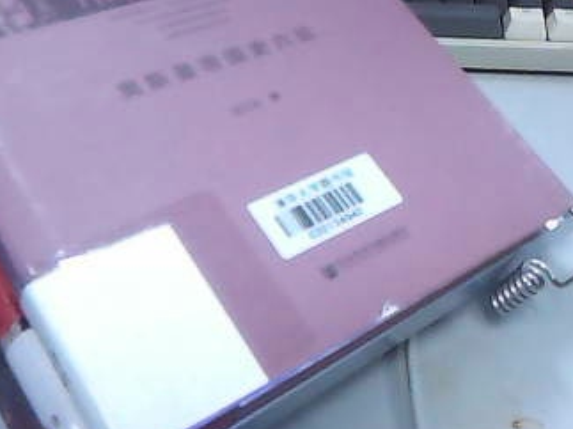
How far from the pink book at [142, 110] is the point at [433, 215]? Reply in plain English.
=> Roughly 8 cm in a straight line.
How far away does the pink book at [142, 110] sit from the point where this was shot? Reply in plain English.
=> Looks like 21 cm.
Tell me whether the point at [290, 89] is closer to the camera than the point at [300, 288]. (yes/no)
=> no
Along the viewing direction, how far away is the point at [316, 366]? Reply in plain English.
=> 19 cm, roughly.
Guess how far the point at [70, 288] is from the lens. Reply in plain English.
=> About 18 cm from the camera.
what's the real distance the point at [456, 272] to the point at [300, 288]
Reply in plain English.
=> Just about 4 cm.
